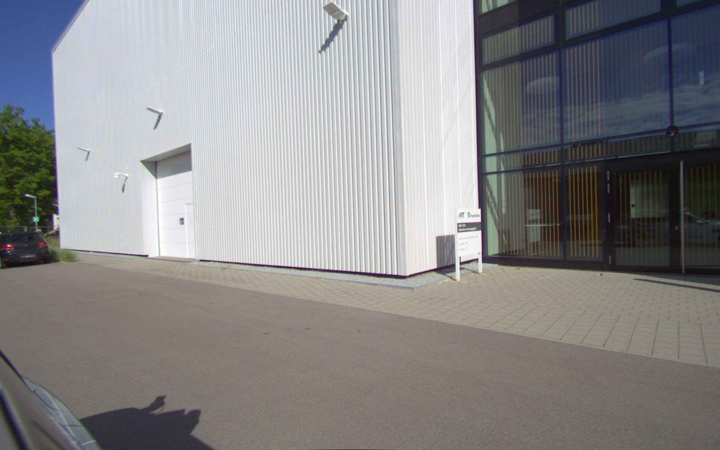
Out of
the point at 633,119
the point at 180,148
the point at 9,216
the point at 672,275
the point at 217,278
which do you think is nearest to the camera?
the point at 672,275

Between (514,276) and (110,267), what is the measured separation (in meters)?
14.1

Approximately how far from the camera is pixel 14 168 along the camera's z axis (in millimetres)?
39061

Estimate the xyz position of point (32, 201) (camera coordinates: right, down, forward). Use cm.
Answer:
(-3284, -223, 3818)

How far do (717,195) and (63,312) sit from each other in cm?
1275

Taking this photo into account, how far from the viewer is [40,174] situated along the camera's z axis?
1484 inches

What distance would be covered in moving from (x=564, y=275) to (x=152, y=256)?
1683 cm

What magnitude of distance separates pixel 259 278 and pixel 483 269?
216 inches

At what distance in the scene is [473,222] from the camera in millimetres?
8258

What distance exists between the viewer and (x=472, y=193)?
33.8ft

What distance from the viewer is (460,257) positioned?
9.62m

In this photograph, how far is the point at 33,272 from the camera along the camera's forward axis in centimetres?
1416

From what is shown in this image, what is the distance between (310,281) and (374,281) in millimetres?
1607

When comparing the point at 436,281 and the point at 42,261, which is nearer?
the point at 436,281

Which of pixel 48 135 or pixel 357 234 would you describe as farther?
pixel 48 135

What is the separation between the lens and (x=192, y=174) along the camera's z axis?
45.2 ft

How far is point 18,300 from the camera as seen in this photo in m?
8.34

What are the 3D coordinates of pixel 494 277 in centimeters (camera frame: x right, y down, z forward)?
(313, 116, 834)

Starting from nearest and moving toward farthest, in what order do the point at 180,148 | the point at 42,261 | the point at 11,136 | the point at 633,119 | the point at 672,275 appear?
1. the point at 672,275
2. the point at 633,119
3. the point at 180,148
4. the point at 42,261
5. the point at 11,136

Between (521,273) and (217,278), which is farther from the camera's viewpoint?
(217,278)

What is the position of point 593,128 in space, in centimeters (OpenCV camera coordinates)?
(566, -221, 886)

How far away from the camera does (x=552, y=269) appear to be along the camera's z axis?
29.8 feet

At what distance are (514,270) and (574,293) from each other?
2899 mm
